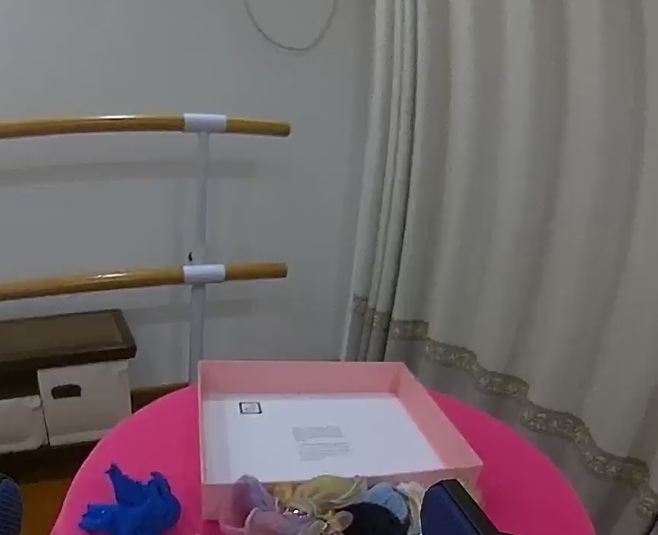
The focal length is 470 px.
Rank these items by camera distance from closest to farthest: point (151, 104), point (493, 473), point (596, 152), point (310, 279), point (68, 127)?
point (493, 473)
point (596, 152)
point (68, 127)
point (151, 104)
point (310, 279)

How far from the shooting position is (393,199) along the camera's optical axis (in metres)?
1.94

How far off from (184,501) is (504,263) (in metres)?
1.31

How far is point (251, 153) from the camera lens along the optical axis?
1988 mm

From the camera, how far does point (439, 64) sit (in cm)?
175.3

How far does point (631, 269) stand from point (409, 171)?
38.80 inches

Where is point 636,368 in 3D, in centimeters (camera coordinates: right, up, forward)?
(84.6, -22.2, 108.7)

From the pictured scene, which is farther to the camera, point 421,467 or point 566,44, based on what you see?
point 566,44

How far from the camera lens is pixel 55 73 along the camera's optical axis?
58.39 inches

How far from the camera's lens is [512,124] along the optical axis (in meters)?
1.45

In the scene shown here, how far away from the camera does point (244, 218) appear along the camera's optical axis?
2052mm

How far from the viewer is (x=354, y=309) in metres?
2.33

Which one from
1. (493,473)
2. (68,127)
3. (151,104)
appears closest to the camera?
(493,473)

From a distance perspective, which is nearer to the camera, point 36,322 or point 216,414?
point 216,414

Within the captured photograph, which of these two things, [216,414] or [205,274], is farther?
[205,274]

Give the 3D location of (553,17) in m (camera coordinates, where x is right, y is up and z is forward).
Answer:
(0.752, 0.812, 1.271)

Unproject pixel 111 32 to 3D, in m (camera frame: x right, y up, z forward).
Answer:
(-0.764, 0.935, 1.551)

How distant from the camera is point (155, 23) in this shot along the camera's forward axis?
5.340 feet

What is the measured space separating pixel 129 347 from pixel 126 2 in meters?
1.33

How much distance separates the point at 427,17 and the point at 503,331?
1193 mm

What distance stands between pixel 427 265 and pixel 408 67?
80.0cm

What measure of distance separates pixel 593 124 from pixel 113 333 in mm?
1731

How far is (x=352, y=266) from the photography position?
2.42 m
